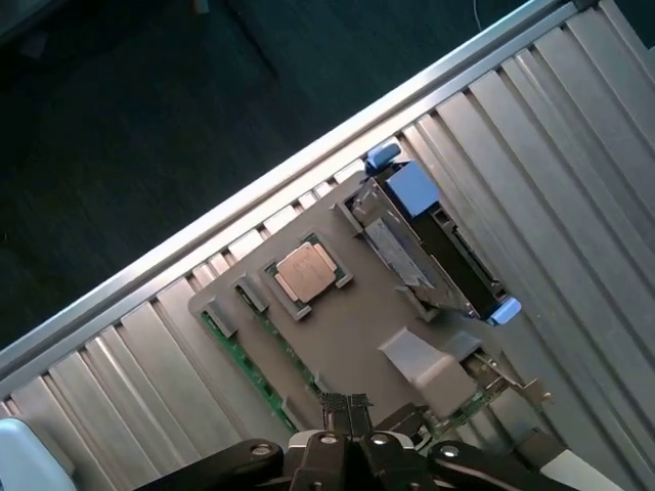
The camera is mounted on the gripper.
What is the depth value of point column 110, row 358?
(A) 29.5 in
(B) 14.5 in
-> B
What is the depth value of point column 218, row 48?
(A) 32.7 in
(B) 111.5 in
(C) 74.1 in
(D) 49.3 in
-> D
What is the depth value of point column 431, row 205?
(A) 5.2 in
(B) 3.1 in
(C) 1.8 in
(D) 8.9 in
-> D
What is the depth value of point column 310, row 310?
(A) 14.1 in
(B) 8.5 in
-> A
